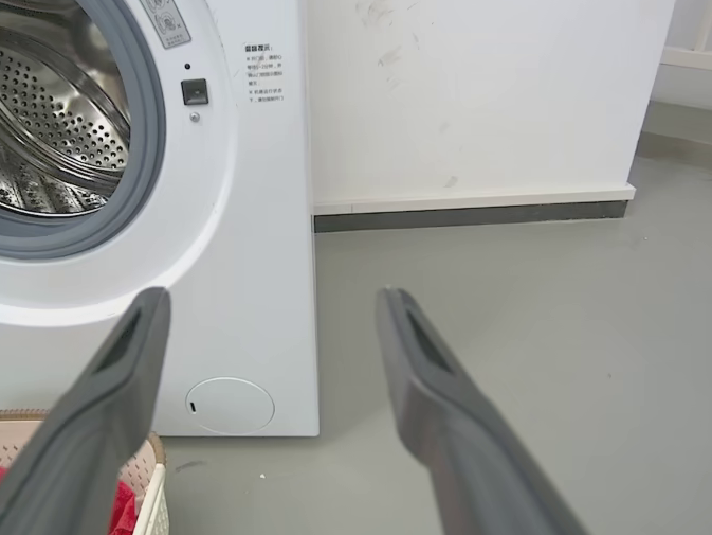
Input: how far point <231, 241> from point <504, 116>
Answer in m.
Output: Roughly 0.753 m.
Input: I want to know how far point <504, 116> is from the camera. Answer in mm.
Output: The depth is 1084 mm.
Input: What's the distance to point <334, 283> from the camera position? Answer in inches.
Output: The camera is 40.4 in from point <334, 283>.
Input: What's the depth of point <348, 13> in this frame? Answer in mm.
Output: The depth is 953 mm.
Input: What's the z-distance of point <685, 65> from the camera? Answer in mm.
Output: That's 1531 mm.
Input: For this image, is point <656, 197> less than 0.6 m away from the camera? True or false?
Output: False.
